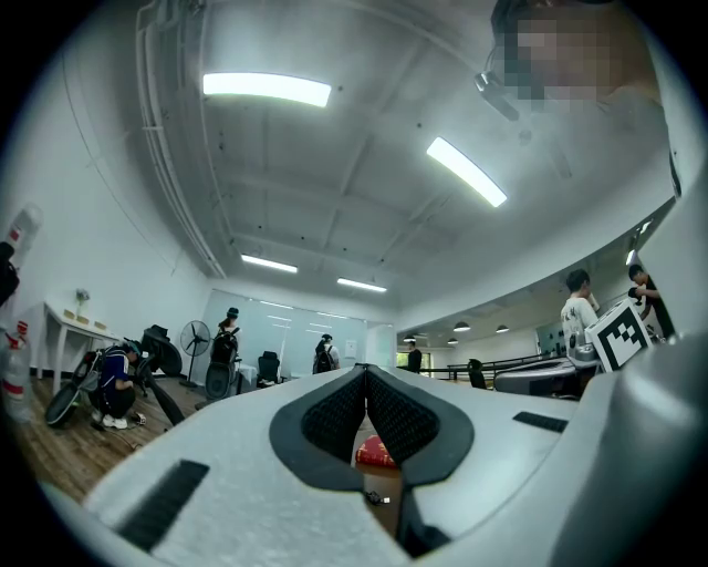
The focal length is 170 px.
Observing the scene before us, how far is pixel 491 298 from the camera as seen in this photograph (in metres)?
2.594

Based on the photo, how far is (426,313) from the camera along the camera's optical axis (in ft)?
13.452

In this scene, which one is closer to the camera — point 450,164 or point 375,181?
point 450,164

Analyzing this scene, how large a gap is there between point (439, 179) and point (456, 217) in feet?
3.302

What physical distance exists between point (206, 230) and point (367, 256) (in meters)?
3.956

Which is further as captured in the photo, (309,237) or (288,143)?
(309,237)

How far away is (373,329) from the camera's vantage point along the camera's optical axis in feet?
16.011

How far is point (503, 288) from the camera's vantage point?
2.402m

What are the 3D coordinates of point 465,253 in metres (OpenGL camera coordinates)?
(2.340, 0.682, -3.304)

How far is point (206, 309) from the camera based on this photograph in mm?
3298

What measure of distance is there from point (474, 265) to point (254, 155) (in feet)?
14.732

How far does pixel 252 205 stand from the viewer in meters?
2.942

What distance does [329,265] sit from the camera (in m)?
4.588

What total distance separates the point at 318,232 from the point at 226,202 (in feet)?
6.947

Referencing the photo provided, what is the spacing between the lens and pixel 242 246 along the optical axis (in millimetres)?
3899

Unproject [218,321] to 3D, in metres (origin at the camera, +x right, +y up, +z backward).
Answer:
(-3.411, -0.920, -3.324)
